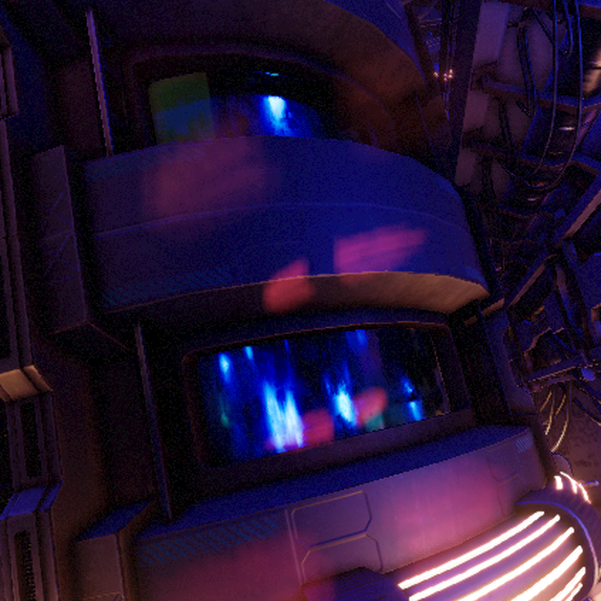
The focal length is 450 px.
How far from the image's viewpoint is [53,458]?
3280 mm

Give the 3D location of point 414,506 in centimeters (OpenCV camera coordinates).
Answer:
(89, 161, 332)

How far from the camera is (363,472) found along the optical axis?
3497mm

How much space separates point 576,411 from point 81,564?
24.1m

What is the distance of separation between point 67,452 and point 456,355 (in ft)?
13.6

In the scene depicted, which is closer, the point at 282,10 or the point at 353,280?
the point at 353,280

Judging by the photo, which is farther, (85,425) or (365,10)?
(365,10)

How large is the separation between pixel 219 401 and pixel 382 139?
4.22 m

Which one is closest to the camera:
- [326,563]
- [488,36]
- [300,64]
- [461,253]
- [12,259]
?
[326,563]

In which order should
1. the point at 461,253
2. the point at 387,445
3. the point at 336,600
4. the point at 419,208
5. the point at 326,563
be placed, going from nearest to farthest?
the point at 336,600 < the point at 326,563 < the point at 387,445 < the point at 419,208 < the point at 461,253

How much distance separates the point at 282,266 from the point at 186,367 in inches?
49.5

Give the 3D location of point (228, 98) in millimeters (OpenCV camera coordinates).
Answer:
(-726, -2060, 5123)

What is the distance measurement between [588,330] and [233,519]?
292 inches

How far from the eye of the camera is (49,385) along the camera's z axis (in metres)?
3.41

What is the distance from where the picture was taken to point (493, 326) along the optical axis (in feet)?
19.9

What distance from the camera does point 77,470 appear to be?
3.39 m

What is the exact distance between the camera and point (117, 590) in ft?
9.55

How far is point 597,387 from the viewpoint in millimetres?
21278

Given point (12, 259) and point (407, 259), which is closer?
point (12, 259)

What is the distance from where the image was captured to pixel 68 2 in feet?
15.2

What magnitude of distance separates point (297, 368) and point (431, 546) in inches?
74.6

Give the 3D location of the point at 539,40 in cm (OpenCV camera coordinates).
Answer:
(340, -362, 668)

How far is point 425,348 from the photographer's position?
518 cm
